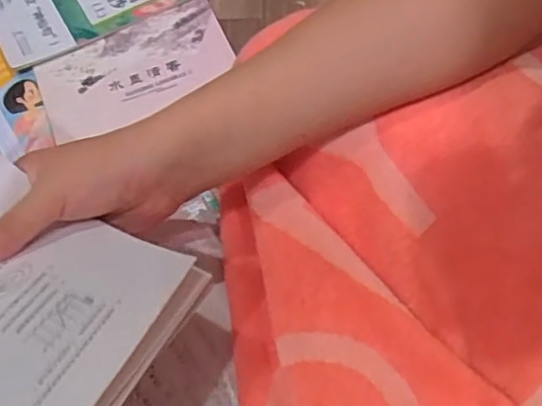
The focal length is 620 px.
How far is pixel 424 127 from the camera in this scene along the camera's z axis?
372 mm

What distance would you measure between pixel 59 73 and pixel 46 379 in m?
0.344

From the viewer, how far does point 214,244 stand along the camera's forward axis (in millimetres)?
439

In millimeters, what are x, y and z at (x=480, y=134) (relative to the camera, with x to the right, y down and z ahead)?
(122, -41, 369)

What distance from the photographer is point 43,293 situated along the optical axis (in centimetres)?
32.4

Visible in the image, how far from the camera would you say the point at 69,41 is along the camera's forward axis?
565 millimetres

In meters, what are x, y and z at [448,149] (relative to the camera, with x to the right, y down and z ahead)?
(0.105, -0.032, 0.372)

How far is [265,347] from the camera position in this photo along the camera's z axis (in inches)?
15.87

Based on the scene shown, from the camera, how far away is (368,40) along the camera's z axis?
345 mm

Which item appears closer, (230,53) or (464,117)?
(464,117)

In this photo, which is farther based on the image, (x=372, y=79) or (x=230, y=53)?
(x=230, y=53)

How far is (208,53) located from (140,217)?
253 millimetres

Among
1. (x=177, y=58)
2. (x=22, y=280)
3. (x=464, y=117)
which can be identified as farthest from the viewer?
(x=177, y=58)

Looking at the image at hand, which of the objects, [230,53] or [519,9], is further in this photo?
[230,53]

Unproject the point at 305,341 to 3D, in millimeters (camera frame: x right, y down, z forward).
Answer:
(21, 85, 388)

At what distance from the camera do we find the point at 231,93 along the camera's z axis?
1.142 feet

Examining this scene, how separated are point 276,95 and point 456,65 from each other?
10.4cm

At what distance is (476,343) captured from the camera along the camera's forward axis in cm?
38.4

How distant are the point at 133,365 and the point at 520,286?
0.233 metres

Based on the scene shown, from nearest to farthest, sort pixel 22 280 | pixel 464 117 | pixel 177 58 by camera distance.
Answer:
pixel 22 280, pixel 464 117, pixel 177 58

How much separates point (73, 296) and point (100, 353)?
1.66 inches

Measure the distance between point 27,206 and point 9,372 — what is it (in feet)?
0.299

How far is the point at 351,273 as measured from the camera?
1.272ft
